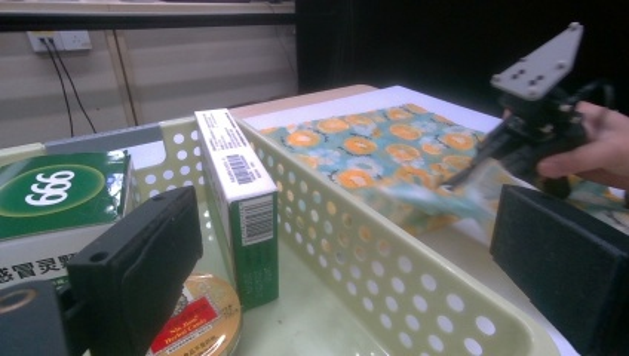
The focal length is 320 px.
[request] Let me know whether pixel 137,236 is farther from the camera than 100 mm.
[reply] No.
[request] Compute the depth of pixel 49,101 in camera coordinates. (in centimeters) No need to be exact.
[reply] Somewhere near 122 cm.
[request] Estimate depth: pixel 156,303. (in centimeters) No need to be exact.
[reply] Close to 7 cm.
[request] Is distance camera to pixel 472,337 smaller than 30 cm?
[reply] Yes.
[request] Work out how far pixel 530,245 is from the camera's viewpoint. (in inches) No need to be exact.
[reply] Its depth is about 3 in.
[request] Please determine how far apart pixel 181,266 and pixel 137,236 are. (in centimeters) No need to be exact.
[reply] approx 2 cm
